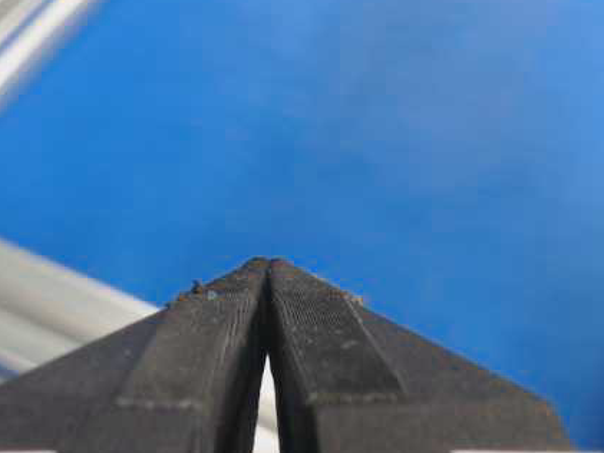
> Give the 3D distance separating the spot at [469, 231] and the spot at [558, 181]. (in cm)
About 4.1 centimetres, straight-line.
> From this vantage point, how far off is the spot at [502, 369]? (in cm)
Roughly 27.0 centimetres.
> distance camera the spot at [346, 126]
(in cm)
Depth: 32.4 centimetres.
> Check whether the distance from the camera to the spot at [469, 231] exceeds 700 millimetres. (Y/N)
N
